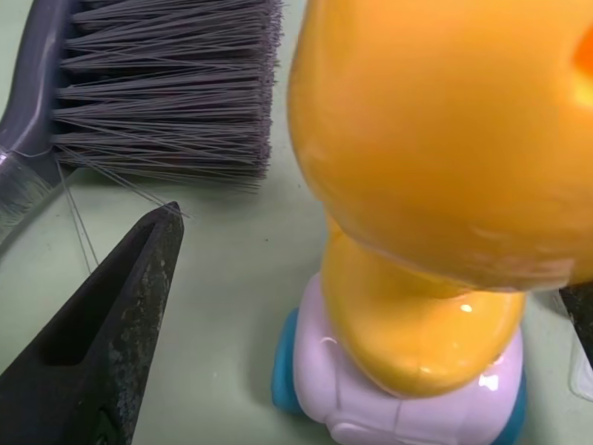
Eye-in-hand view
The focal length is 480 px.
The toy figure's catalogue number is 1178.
The glossy yellow toy located at (514, 112) further away than point (485, 395)? Write 1 for yes and 0 for no.
0
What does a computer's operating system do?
It manages the computer's hardware and lets other programs run.
Check which of point (123, 268) and point (247, 434) is farther from the camera.
Point (247, 434), it's more distant.
Tell me the distance from the viewpoint to point (502, 439).
9.8 centimeters or so.
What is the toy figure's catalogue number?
1178
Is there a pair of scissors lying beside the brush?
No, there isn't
I want to know how far point (287, 303) is from the camera.
Depth: 13.9 centimeters.
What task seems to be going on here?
A gripper seems to be reaching around a toy figure, perhaps to pick it up.
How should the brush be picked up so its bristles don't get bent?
By its solid plastic part
